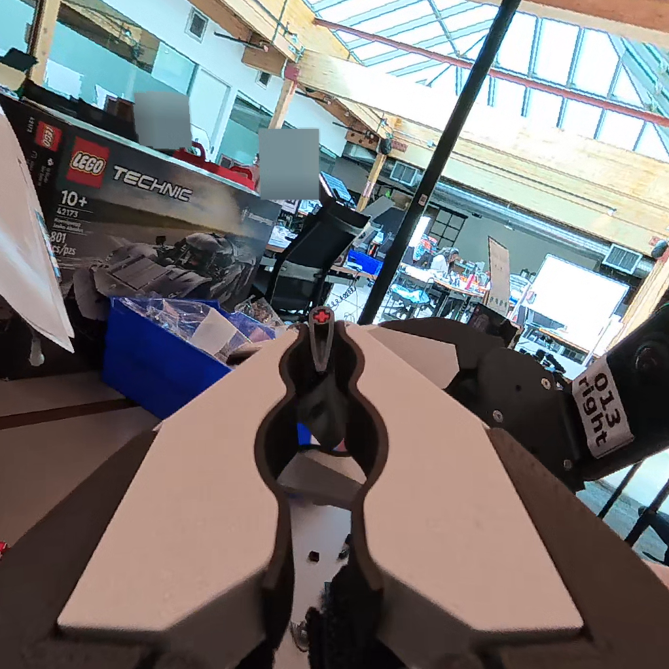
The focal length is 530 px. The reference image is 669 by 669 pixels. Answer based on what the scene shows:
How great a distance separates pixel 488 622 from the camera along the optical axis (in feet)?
0.20

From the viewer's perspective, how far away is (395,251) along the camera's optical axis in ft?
5.68

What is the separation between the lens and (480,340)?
0.25 metres

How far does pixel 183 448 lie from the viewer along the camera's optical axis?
8.8 centimetres

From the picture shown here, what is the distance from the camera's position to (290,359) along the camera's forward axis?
4.56 inches

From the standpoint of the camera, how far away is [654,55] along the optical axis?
4748 millimetres

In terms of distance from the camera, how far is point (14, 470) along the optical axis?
0.41 metres

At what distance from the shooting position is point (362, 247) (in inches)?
195.05

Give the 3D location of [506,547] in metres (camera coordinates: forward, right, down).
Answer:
(0.071, 0.024, 0.030)

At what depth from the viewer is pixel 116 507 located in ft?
0.25
